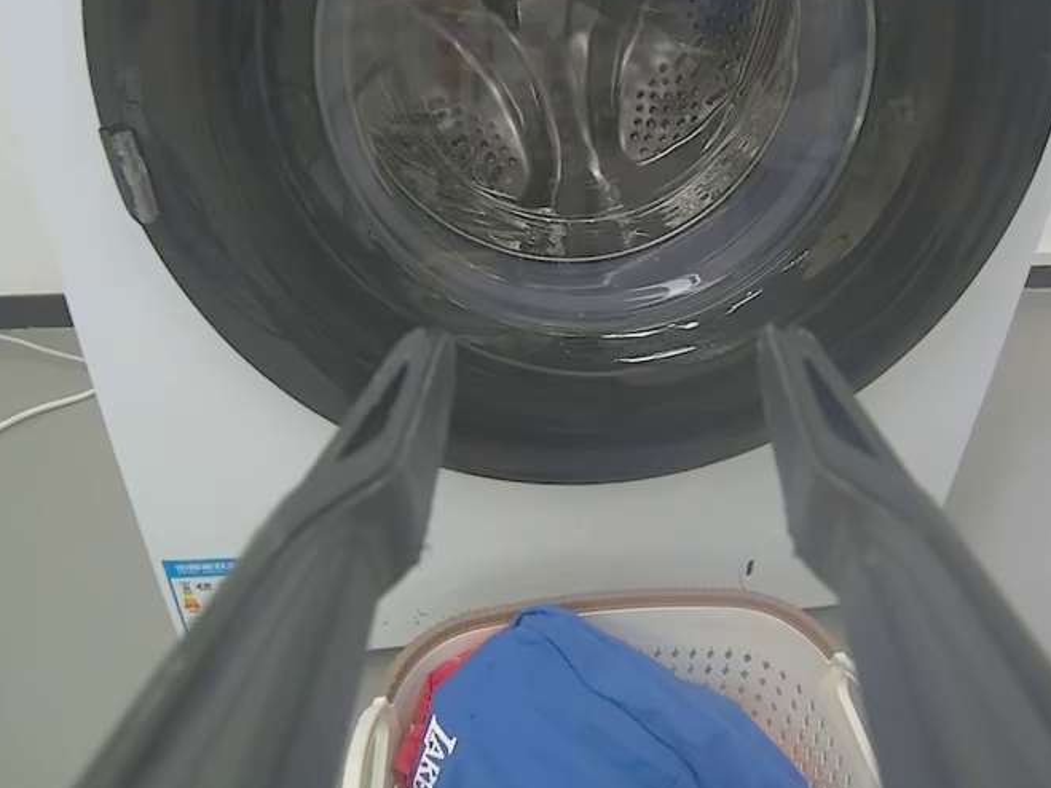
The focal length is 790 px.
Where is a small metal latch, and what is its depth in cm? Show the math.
Location: (123, 152)
Endpoints: (115, 127), (149, 223)
Span in the image = sqrt((149 - 115)^2 + (223 - 127)^2) = 102 px
Physical span ≈ 4.8 cm
Distance = focal length * physical span / span in the image = 790 * 4.8 / 102 = 37.2 cm
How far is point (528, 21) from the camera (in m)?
0.452
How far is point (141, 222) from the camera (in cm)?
39.7
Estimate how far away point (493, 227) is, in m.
0.507
